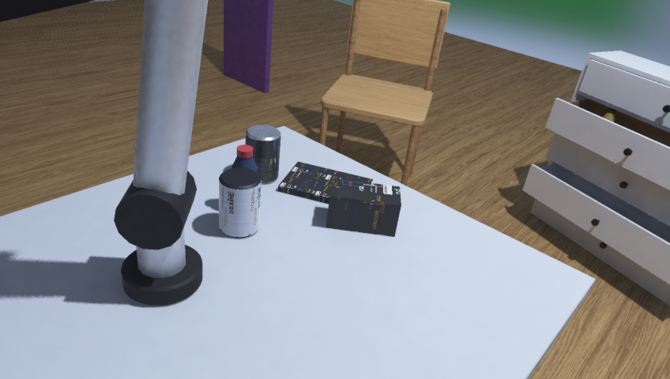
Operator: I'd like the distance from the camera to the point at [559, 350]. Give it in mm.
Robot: 1670 millimeters
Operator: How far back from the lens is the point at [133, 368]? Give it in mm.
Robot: 665 millimeters
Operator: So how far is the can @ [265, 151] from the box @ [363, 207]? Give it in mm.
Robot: 251 millimeters
